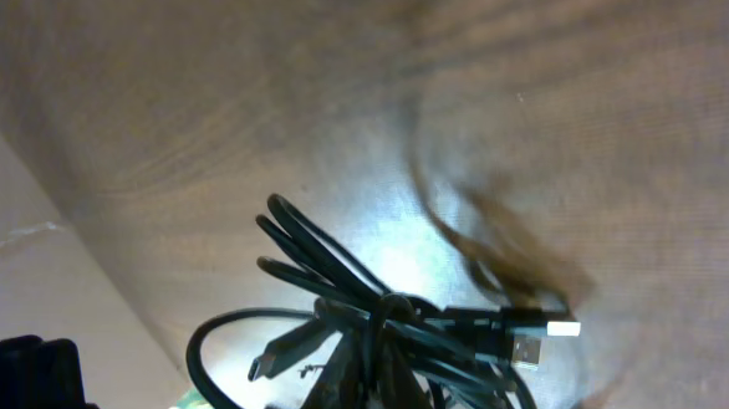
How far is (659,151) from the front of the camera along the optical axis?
12.1cm

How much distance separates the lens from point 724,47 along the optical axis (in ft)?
0.330

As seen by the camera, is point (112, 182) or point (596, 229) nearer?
point (596, 229)

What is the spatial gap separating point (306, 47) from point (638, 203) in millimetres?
147

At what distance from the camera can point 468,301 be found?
8.09 inches

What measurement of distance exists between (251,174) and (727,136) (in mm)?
236

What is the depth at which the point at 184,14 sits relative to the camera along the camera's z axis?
0.226 m

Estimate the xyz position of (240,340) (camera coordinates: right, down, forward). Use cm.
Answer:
(-14.2, 15.6, 46.5)

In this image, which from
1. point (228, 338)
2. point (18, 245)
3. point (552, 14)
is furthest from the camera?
point (18, 245)

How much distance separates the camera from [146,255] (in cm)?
52.6

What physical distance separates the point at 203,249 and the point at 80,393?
0.248 metres

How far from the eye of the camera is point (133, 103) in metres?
0.322

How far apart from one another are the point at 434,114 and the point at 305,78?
0.230 feet

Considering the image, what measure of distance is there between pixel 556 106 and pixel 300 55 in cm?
11.6

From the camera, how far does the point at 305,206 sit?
0.251 m

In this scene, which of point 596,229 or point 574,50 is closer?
point 574,50

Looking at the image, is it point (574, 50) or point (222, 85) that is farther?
point (222, 85)

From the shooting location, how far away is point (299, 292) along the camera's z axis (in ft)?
1.029

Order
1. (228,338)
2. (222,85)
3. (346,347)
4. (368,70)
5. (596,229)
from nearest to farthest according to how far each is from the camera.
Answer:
(346,347), (596,229), (368,70), (222,85), (228,338)

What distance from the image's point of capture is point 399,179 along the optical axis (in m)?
0.191

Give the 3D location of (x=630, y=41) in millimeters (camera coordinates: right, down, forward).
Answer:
(75, -46, 112)

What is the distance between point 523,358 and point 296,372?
0.966 ft

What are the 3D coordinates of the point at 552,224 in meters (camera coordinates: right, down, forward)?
(0.073, 0.008, 0.155)
